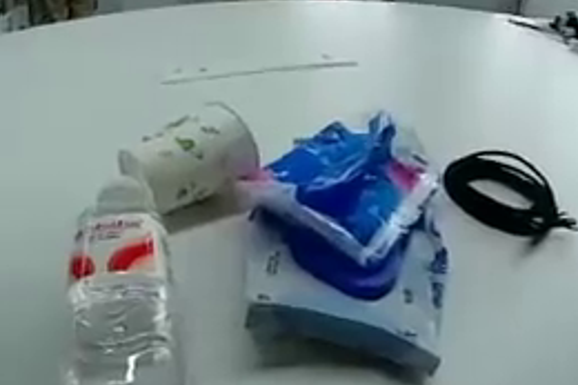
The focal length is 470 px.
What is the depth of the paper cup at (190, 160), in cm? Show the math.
Actual size ≈ 5.9 cm
Opposite edges: (171, 121), (209, 197)
Apparent size = √((209 - 171)² + (197 - 121)²) = 85 px
Distance from the camera = focal length × actual size / apparent size = 470 × 5.9 / 85 = 32.6 cm
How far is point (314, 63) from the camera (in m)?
0.64
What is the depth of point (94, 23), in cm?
93.1
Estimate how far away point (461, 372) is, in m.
0.22
